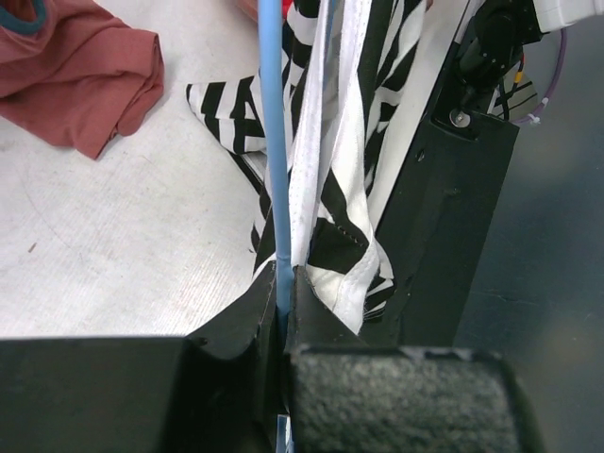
In this image, the depth of the surface at x=178, y=263 is roughly forty-two centimetres.
The additional distance from the camera to the surface at x=310, y=121, beyond the surface at x=243, y=416, is nine centimetres.
Checking the surface at x=453, y=313 against the surface at x=24, y=422, the farther from the camera turns out to be the surface at x=453, y=313.
The estimated distance from the surface at x=493, y=203 to the surface at x=453, y=313 is sixteen centimetres.
Measured from the camera, the surface at x=493, y=203 is forty-eight centimetres away.
The camera's distance to the surface at x=305, y=287 comes out to eleven centimetres.
The distance separating the surface at x=178, y=263 and the surface at x=305, y=287 is roughly thirty-four centimetres.
The direct distance between the surface at x=24, y=422 and the surface at x=243, y=416 works out to four centimetres.
